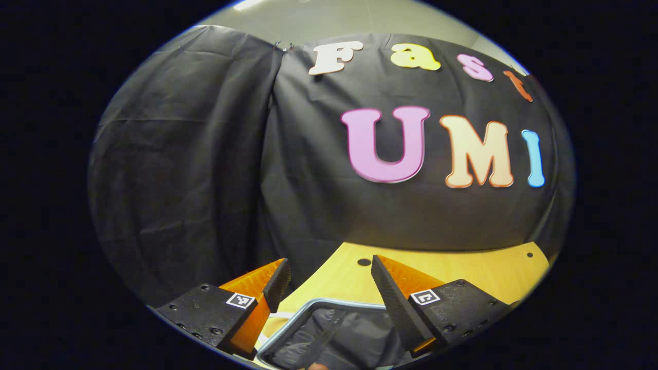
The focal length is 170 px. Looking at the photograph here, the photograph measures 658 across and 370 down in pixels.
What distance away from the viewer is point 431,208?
0.535 metres

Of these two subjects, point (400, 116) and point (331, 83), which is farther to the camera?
point (331, 83)

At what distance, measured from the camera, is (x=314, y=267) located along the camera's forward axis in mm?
804

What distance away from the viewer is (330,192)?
70.8 centimetres

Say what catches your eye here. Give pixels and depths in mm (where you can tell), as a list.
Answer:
- suitcase (329, 334)
- black cloth wall (205, 169): 542 mm

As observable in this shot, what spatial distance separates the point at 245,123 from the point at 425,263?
1.044m

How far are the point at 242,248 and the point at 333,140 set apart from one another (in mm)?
766

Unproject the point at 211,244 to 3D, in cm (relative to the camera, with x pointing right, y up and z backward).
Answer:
(-53.1, -29.4, -56.4)

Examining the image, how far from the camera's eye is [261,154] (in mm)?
802

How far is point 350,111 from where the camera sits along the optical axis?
0.607 m

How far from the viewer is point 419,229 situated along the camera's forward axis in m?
0.571

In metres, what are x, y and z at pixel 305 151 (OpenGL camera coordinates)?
(-0.105, 0.186, -0.726)

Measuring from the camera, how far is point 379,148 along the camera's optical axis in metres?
0.588

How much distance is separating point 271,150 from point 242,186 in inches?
10.10

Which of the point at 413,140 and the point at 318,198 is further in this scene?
the point at 318,198

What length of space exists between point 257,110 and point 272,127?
136 millimetres

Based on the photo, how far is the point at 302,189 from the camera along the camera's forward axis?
2.530 feet
